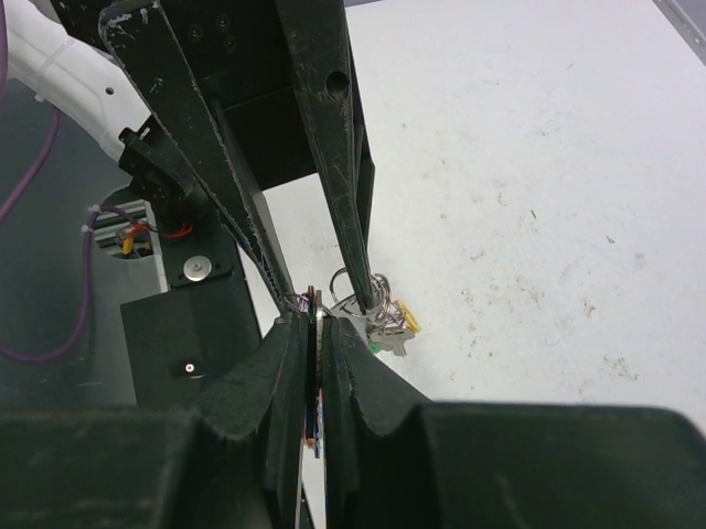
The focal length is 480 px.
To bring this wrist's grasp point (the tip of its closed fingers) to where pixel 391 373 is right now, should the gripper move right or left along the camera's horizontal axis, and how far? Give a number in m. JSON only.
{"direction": "right", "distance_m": 0.020}

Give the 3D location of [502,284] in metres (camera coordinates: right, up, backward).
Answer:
(0.165, -0.023, -0.544)

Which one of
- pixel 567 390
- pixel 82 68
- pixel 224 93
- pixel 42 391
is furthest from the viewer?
pixel 567 390

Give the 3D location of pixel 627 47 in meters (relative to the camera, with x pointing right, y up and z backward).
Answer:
(0.396, 0.314, -0.714)

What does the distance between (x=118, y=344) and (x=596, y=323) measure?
509 mm

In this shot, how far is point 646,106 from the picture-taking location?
0.671 metres

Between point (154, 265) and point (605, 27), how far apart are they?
720mm

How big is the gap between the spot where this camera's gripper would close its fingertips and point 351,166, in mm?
56

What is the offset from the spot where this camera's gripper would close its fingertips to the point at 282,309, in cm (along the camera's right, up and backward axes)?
(-1.3, 0.2, -2.6)

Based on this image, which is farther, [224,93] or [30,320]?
[30,320]

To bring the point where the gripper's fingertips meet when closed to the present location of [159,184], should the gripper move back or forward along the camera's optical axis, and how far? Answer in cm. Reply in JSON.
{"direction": "forward", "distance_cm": 27.7}

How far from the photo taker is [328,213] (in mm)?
559

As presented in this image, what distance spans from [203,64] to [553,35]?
2.314 feet

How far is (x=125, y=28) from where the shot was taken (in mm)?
138

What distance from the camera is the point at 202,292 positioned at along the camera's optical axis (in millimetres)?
503

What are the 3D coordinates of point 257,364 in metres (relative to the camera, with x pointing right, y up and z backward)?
(-0.020, -0.021, -0.098)

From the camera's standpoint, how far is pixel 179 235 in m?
0.518

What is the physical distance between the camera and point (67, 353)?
0.466m

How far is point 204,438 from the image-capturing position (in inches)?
1.55

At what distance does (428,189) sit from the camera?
58.5 cm

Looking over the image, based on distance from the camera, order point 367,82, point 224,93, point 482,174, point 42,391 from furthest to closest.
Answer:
1. point 367,82
2. point 482,174
3. point 42,391
4. point 224,93

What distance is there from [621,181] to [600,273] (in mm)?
138

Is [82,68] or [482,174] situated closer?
[82,68]

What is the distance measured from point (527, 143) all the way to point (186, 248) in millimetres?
442

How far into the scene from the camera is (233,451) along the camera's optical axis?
4.4 centimetres

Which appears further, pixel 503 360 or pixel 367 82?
pixel 367 82

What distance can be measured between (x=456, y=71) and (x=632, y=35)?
11.24 inches
